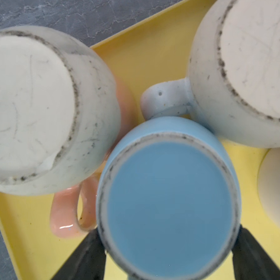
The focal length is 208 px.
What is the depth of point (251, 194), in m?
0.181
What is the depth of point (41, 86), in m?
0.094
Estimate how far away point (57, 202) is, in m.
0.135
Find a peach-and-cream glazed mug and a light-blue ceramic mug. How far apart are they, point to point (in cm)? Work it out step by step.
Peach-and-cream glazed mug: pixel (12, 106), depth: about 9.4 cm
Light-blue ceramic mug: pixel (167, 203), depth: about 8.1 cm
Gap in the image plane: about 7.9 cm
Depth gap = 9.4 - 8.1 = 1.3 cm
Straight-line distance = sqrt(gap in the image plane^2 + depth gap^2) = sqrt(7.9^2 + 1.3^2) = 8.0 cm
